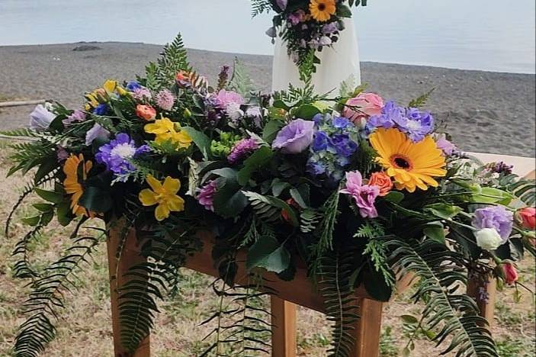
**Question:** Tell me how far into the scene the purple bloom cluster at <403, 120> sits, measured from the camera. No need to be exact. Spell it out.
**Answer:** Four feet

**Question:** distance camera the yellow flower at <408, 159>
No need to be exact. Spell it out.
**Answer:** Four feet

**Question:** How far is the pink carnation at <361, 194> from where the picture was taken? No need to be exact. Spell it out.
**Answer:** Four feet

